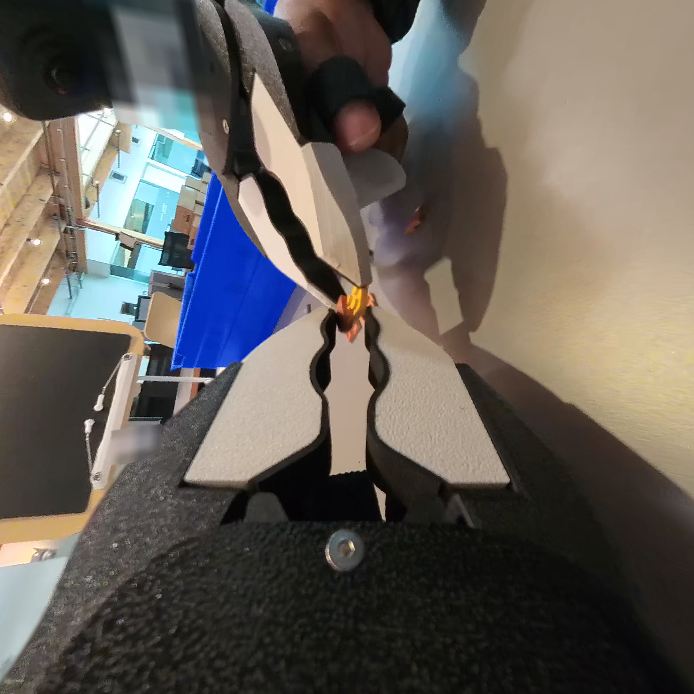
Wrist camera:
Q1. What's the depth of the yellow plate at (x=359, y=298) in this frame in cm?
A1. 12.9 cm.

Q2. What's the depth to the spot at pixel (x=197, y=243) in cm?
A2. 49.5 cm.

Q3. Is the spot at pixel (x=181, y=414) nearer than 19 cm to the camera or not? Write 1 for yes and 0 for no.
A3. 1

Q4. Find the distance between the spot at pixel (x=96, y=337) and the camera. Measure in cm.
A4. 55.8 cm.

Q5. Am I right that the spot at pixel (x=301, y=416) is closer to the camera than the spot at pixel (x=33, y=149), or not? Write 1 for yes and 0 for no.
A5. 1

